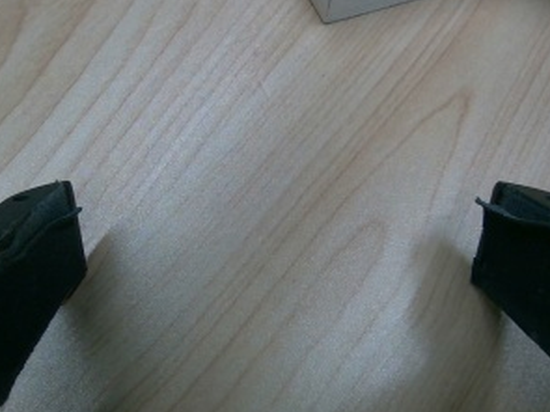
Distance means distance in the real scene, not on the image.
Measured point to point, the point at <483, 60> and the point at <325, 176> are 6.4 centimeters apart.
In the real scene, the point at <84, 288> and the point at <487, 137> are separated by 11.2 centimeters, point to point.
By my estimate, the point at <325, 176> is 10.7 centimeters from the camera.
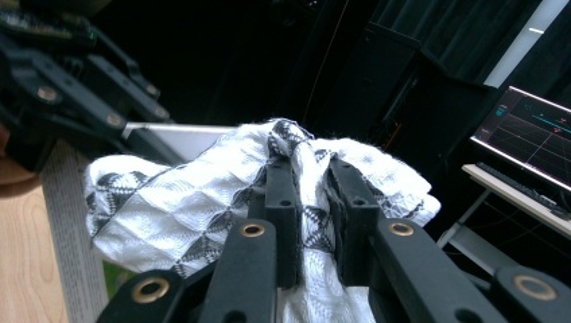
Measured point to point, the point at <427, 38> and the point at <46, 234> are 194.8 centimeters apart.
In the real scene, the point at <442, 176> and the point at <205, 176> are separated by 183.1 centimeters, point to point.
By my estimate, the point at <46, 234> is 29.8 centimeters from the camera.
